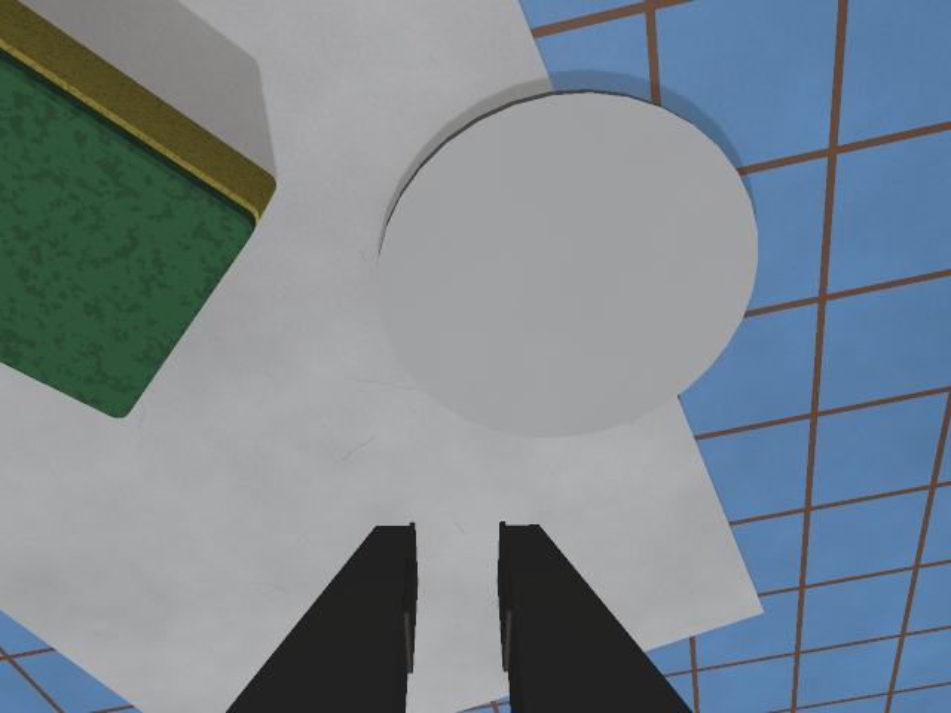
Is the coaster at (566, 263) left or right of the gripper, and by how much?
Right 1.1 in.
The spot at (291, 574) sits on which side of the fingers, left or right?
Left.
How far does the hand need to go straight ahead to be even with the coaster?
Approx. 3.8 in.
how far is the spot at (70, 297) away from the gripper tips
Approx. 4.2 in.
